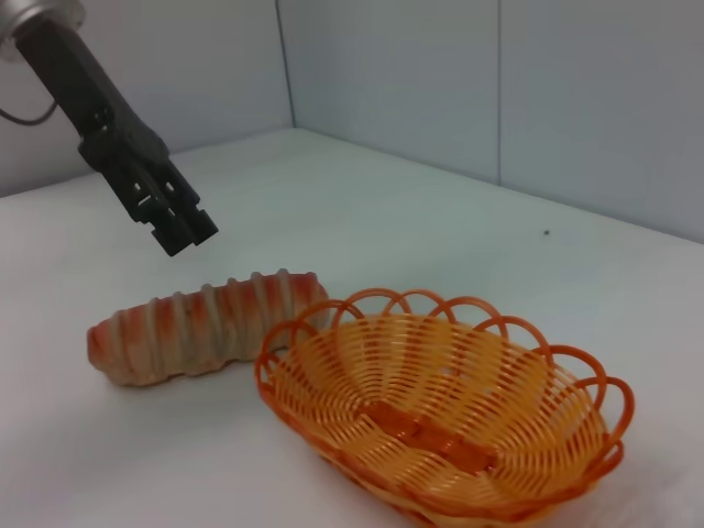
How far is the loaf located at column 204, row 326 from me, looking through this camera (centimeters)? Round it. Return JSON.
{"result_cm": 39}
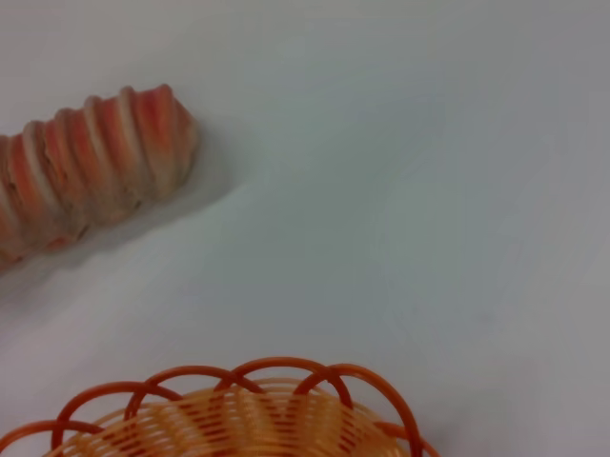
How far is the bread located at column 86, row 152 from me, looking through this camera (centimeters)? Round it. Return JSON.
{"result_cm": 27}
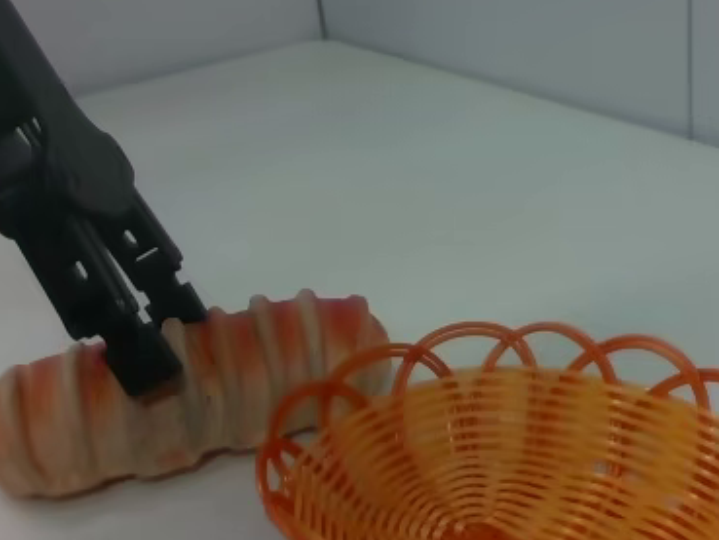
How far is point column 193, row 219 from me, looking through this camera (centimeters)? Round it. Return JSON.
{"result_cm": 63}
